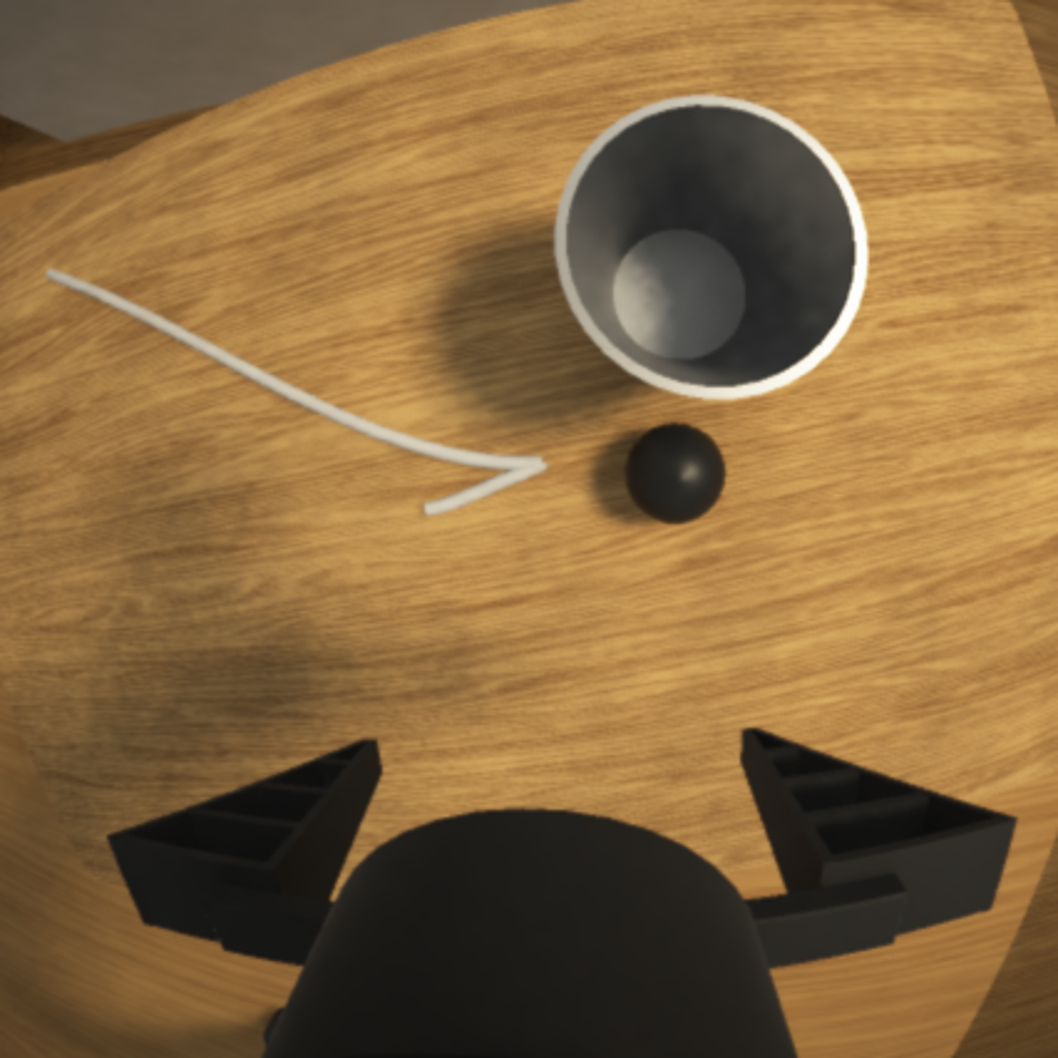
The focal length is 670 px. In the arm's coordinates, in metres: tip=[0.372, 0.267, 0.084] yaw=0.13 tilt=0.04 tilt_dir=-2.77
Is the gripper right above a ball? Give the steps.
Ball: at (674, 473)
Where the gripper would land: (583, 585)
Gap right in the picture ≈ 0.037 m
Gap up in the picture ≈ 0.052 m
Picture right, in the arm's axes = (cos(yaw), sin(yaw)) = (cos(0.13), sin(0.13)) = (0.992, 0.130)
Picture up, in the arm's axes = (-sin(yaw), cos(yaw)) = (-0.130, 0.992)
Move = gap right × picture right + gap up × picture up = 0.037 × (0.992, 0.130) + 0.052 × (-0.130, 0.992) = (0.030, 0.056) m
Target = tip + move = (0.372, 0.267) + (0.030, 0.056) = (0.402, 0.323) m
Distance to move = √(0.030² + 0.056²) = 0.064 m
Lined up (within 0.02 m)? 0.064 ≥ 0.02, so no
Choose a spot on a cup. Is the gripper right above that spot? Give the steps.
Cup: at (711, 247)
Where the gripper would land: (583, 585)
Gap right in the picture ≈ 0.060 m
Gap up in the picture ≈ 0.141 m
Picture right, in the arm's axes = (cos(yaw), sin(yaw)) = (cos(0.13), sin(0.13)) = (0.992, 0.130)
Picture up, in the arm's axes = (-sin(yaw), cos(yaw)) = (-0.130, 0.992)
Move = gap right × picture right + gap up × picture up = 0.060 × (0.992, 0.130) + 0.141 × (-0.130, 0.992) = (0.041, 0.148) m
Target = tip + move = (0.372, 0.267) + (0.041, 0.148) = (0.413, 0.415) m
Distance to move = √(0.041² + 0.148²) = 0.154 m
Lined up (within 0.02 m)? 0.154 ≥ 0.02, so no
